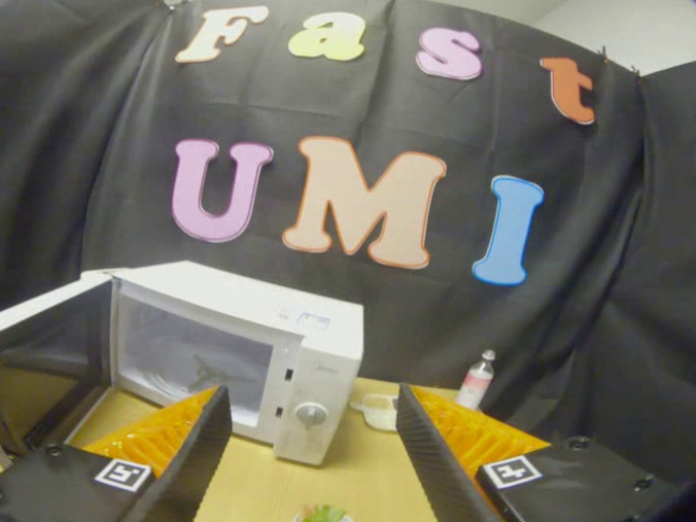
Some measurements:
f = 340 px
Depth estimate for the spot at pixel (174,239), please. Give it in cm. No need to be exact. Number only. 82
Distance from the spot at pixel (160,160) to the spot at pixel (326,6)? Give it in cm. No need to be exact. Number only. 78
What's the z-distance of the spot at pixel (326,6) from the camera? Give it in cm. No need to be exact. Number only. 75
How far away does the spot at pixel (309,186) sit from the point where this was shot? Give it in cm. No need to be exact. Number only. 80
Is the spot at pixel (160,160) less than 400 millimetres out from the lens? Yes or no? no
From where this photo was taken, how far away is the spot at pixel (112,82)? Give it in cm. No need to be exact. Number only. 69
